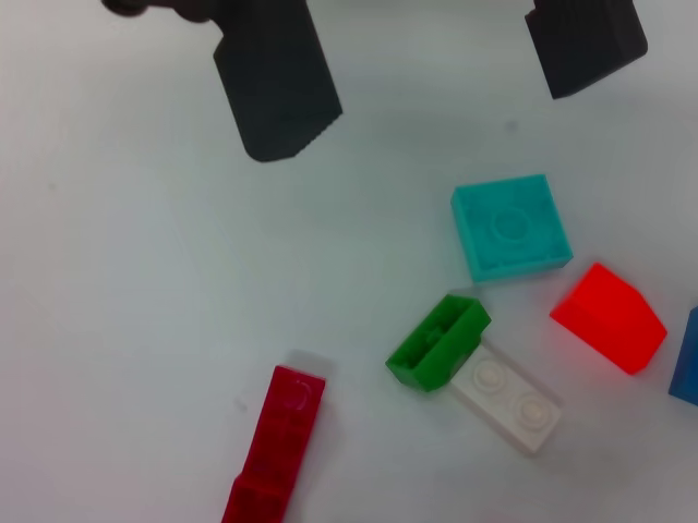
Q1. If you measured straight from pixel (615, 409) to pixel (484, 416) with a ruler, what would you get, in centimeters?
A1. Approximately 4.3 centimeters

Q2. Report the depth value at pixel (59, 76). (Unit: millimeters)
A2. Approximately 242 millimeters

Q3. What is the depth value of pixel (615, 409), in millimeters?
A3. Approximately 209 millimeters

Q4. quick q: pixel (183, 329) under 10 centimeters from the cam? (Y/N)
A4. N

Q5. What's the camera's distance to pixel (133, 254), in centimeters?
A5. Approximately 21.8 centimeters

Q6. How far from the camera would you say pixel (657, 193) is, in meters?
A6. Approximately 0.240 meters

